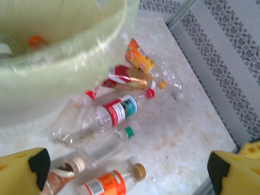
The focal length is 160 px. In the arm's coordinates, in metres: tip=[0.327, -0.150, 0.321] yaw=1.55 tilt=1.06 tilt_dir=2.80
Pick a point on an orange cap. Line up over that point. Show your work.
Orange cap: at (37, 41)
Going straight down, the gripper lands at: (58, 179)
Error right in the image: about -0.105 m
Error up in the image: about 0.254 m
Image right, in the arm's axes = (cos(yaw), sin(yaw)) = (cos(1.55), sin(1.55)) = (0.021, 1.000)
Image up, in the arm's axes = (-sin(yaw), cos(yaw)) = (-1.000, 0.021)
Move = error right * image right + error up * image up = -0.105 * (0.021, 1.000) + 0.254 * (-1.000, 0.021) = (-0.256, -0.100) m
Target = tip + move = (0.327, -0.150) + (-0.256, -0.100) = (0.071, -0.250) m
Distance to move = sqrt((-0.256)^2 + (-0.100)^2) = 0.275 m
Lined up to begin with (within 0.02 m)? 0.275 >= 0.02, so no
